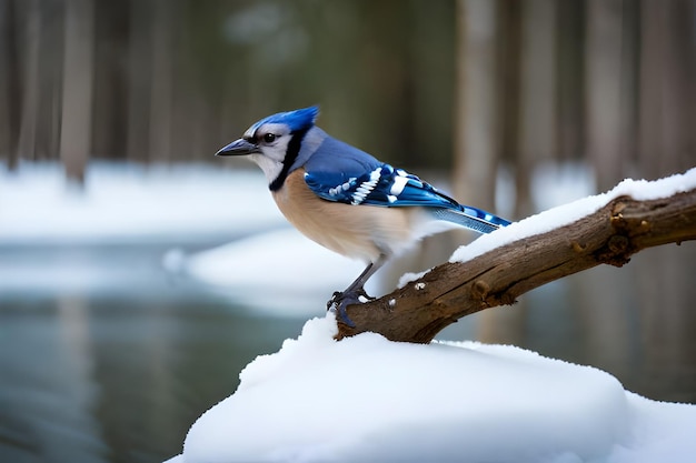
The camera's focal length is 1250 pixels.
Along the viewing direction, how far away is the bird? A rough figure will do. 102 centimetres
